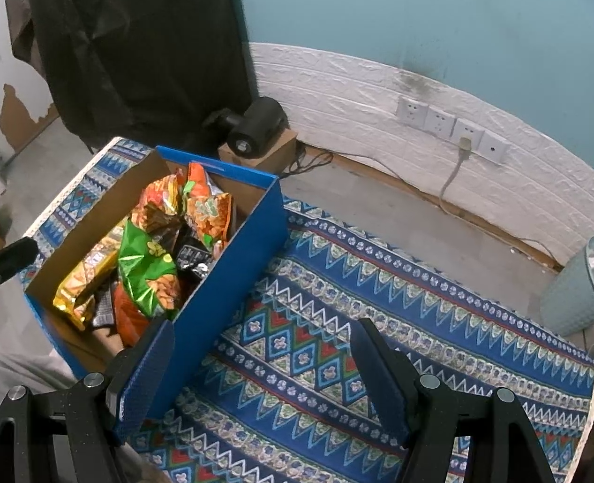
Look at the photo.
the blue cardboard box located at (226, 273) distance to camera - 27.6 centimetres
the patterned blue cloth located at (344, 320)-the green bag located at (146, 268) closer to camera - the green bag
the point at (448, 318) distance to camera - 32.3 centimetres
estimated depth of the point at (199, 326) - 26.2 centimetres
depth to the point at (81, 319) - 27.8 centimetres
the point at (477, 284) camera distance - 73.6 centimetres
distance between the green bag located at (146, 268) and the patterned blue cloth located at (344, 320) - 22.9 centimetres
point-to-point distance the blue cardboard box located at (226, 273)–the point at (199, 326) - 5.9 centimetres
